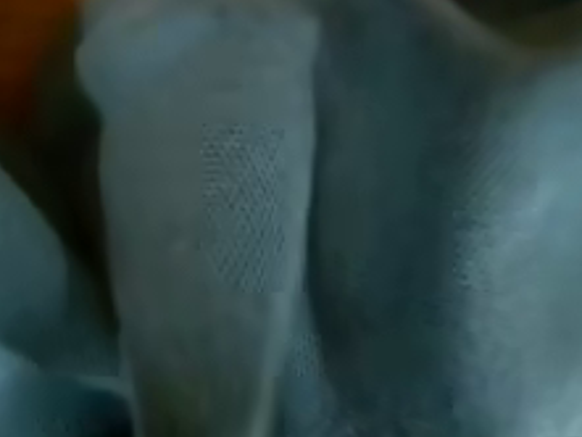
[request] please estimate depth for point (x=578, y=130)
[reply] About 13.5 centimeters.
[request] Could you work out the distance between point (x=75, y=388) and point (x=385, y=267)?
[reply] Around 5.7 centimeters.
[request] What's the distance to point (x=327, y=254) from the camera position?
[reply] I'd estimate 12.5 centimeters.
